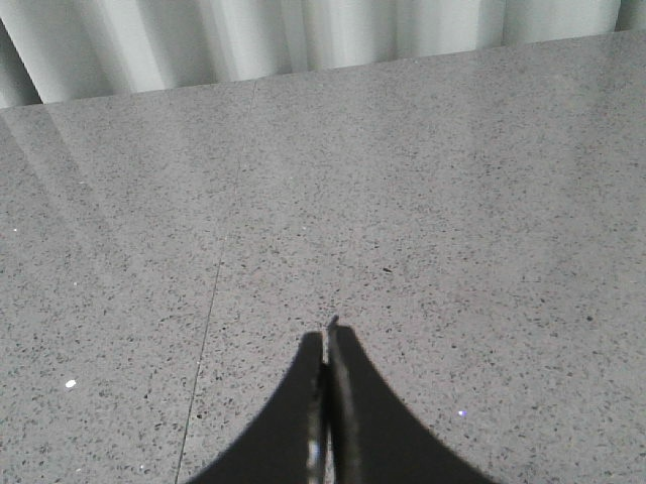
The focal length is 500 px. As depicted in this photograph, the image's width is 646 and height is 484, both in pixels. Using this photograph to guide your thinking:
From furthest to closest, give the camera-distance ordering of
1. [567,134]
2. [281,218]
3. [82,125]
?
1. [82,125]
2. [567,134]
3. [281,218]

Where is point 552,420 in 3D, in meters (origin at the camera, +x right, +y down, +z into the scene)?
(0.119, 0.097, 0.256)

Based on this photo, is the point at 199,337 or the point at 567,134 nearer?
the point at 199,337

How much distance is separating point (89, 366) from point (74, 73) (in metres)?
0.467

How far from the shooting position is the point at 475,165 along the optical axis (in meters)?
0.431

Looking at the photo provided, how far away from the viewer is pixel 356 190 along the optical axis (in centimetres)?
42.5

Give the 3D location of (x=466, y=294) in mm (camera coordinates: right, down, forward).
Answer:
(96, 42, 324)

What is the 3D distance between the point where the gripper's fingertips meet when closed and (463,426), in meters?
0.174

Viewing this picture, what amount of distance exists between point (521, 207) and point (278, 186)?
202mm

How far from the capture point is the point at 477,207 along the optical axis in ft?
1.277

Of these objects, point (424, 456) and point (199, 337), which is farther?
point (199, 337)

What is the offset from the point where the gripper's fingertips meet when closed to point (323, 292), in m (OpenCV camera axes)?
(0.000, 0.011, 0.223)

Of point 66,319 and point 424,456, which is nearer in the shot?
point 424,456

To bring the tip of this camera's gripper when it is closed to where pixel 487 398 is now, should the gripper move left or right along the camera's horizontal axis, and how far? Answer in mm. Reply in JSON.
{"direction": "right", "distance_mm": 87}

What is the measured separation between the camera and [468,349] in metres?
0.293

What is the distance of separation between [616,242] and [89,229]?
1.337ft

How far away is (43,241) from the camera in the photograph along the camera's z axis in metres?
0.421

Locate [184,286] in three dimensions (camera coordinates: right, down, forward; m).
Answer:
(-0.098, 0.041, 0.360)

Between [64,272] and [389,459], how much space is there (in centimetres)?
38.2

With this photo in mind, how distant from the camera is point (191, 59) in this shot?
0.643 metres

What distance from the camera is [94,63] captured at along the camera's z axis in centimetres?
65.2

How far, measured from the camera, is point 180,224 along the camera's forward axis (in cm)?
41.7

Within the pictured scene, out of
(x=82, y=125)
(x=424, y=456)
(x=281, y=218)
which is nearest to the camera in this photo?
(x=424, y=456)

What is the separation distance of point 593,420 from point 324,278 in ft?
0.579

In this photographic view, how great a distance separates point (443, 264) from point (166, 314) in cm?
19.4

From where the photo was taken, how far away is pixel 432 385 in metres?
0.278

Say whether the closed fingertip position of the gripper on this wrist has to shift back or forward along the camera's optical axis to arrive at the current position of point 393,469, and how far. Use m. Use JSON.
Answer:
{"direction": "back", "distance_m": 0.053}
